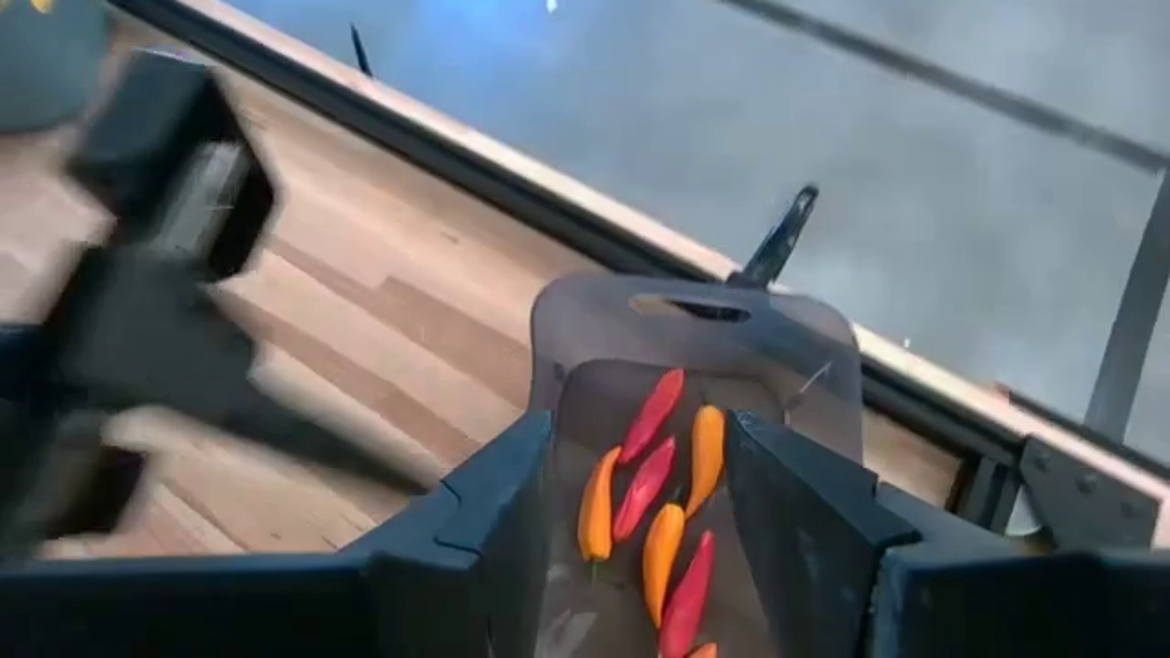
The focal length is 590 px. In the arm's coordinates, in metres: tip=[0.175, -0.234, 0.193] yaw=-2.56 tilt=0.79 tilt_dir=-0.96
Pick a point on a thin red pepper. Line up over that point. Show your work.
Thin red pepper: pixel (688, 600)
Spot straight below the gripper: (630, 535)
Gap right in the image ≈ 0.025 m
Gap up in the image ≈ -0.029 m
Image right, in the arm's axes = (cos(yaw), sin(yaw)) = (cos(-2.56), sin(-2.56)) = (-0.836, -0.549)
Image up, in the arm's axes = (-sin(yaw), cos(yaw)) = (0.549, -0.836)
Move = gap right × image right + gap up × image up = 0.025 × (-0.836, -0.549) + (-0.029) × (0.549, -0.836) = (-0.037, 0.011) m
Target = tip + move = (0.175, -0.234) + (-0.037, 0.011) = (0.138, -0.223) m
Distance to move = √((-0.037)² + 0.011²) = 0.039 m
Lined up to begin with (within 0.02 m)? 0.039 ≥ 0.02, so no
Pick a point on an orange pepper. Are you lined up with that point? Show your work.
Orange pepper: pixel (595, 536)
Spot straight below the gripper: (630, 535)
Gap right in the image ≈ -0.017 m
Gap up in the image ≈ -0.001 m
Image right, in the arm's axes = (cos(yaw), sin(yaw)) = (cos(-2.56), sin(-2.56)) = (-0.836, -0.549)
Image up, in the arm's axes = (-sin(yaw), cos(yaw)) = (0.549, -0.836)
Move = gap right × image right + gap up × image up = -0.017 × (-0.836, -0.549) + (-0.001) × (0.549, -0.836) = (0.014, 0.010) m
Target = tip + move = (0.175, -0.234) + (0.014, 0.010) = (0.189, -0.224) m
Distance to move = √(0.014² + 0.010²) = 0.017 m
Lined up (within 0.02 m)? 0.017 < 0.02, so yes
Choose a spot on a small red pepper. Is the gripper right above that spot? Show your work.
Small red pepper: pixel (660, 403)
Spot straight below the gripper: (630, 535)
Gap right in the image ≈ 0.016 m
Gap up in the image ≈ 0.066 m
Image right, in the arm's axes = (cos(yaw), sin(yaw)) = (cos(-2.56), sin(-2.56)) = (-0.836, -0.549)
Image up, in the arm's axes = (-sin(yaw), cos(yaw)) = (0.549, -0.836)
Move = gap right × image right + gap up × image up = 0.016 × (-0.836, -0.549) + 0.066 × (0.549, -0.836) = (0.023, -0.064) m
Target = tip + move = (0.175, -0.234) + (0.023, -0.064) = (0.198, -0.298) m
Distance to move = √(0.023² + (-0.064)²) = 0.068 m
Lined up (within 0.02 m)? 0.068 ≥ 0.02, so no
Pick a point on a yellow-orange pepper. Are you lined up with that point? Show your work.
Yellow-orange pepper: pixel (708, 419)
Spot straight below the gripper: (630, 535)
Gap right in the image ≈ 0.040 m
Gap up in the image ≈ 0.057 m
Image right, in the arm's axes = (cos(yaw), sin(yaw)) = (cos(-2.56), sin(-2.56)) = (-0.836, -0.549)
Image up, in the arm's axes = (-sin(yaw), cos(yaw)) = (0.549, -0.836)
Move = gap right × image right + gap up × image up = 0.040 × (-0.836, -0.549) + 0.057 × (0.549, -0.836) = (-0.002, -0.070) m
Target = tip + move = (0.175, -0.234) + (-0.002, -0.070) = (0.173, -0.304) m
Distance to move = √((-0.002)² + (-0.070)²) = 0.070 m
Lined up (within 0.02 m)? 0.070 ≥ 0.02, so no
